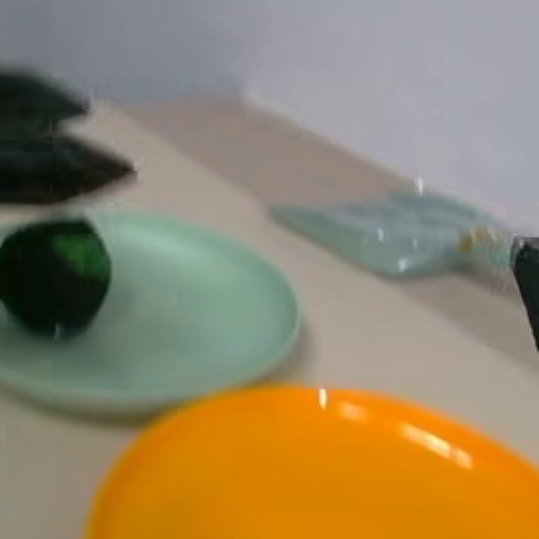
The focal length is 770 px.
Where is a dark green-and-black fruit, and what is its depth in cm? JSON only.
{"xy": [55, 273], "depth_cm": 38.1}
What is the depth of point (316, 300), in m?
0.475
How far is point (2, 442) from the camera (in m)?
0.323
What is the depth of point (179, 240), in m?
0.496
